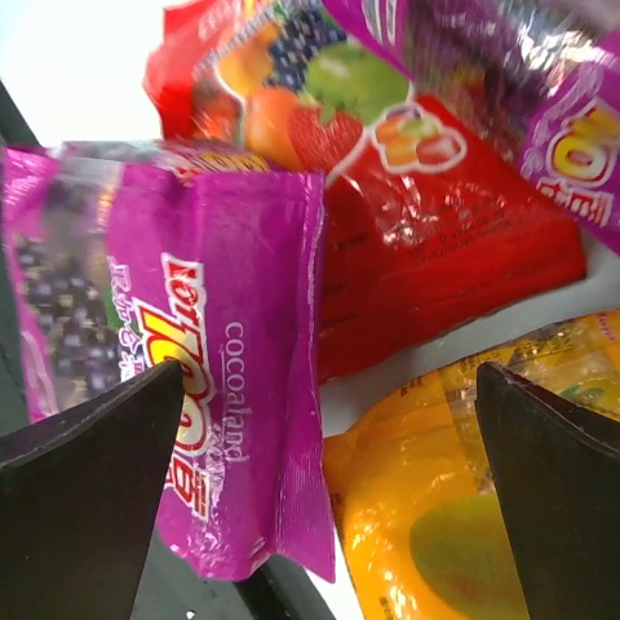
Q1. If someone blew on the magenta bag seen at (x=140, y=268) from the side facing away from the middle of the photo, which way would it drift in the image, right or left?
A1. right

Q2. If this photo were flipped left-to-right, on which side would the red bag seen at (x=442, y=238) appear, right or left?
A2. left

